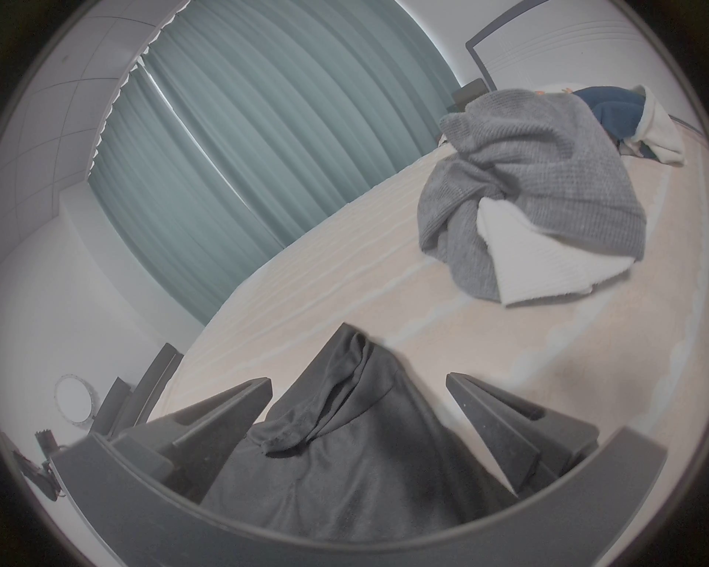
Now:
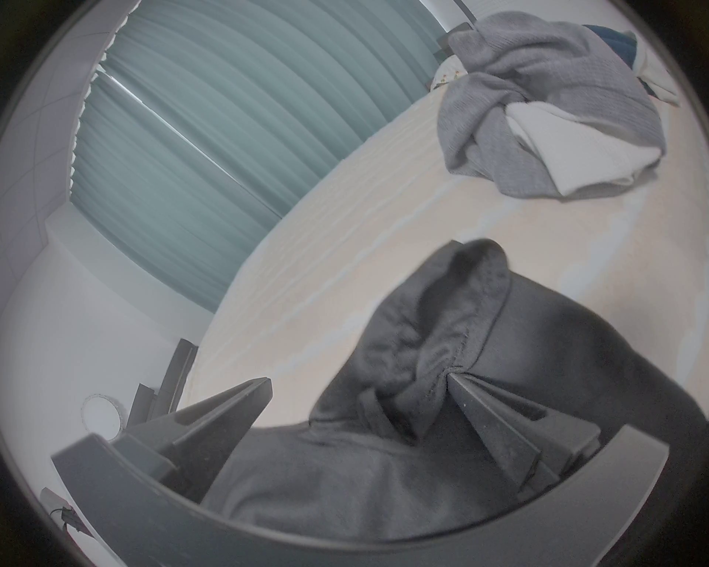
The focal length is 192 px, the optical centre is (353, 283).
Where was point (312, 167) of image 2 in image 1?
[320, 204]
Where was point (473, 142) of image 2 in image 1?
[445, 230]
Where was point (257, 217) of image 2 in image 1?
[261, 242]
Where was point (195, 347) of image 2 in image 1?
[180, 354]
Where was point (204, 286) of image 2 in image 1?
[199, 297]
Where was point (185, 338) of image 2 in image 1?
[171, 343]
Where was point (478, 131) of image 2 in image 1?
[449, 221]
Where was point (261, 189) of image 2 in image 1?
[269, 217]
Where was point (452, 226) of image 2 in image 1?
[407, 311]
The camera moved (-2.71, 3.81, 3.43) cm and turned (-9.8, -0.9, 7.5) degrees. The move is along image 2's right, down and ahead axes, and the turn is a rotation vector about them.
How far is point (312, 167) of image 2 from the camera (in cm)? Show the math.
In image 1: (320, 204)
Lens distortion: too large to triangulate
Depth by eye: about 111.2 cm
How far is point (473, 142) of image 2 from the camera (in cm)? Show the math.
In image 1: (445, 230)
Lens distortion: too large to triangulate
Depth by eye: about 14.4 cm
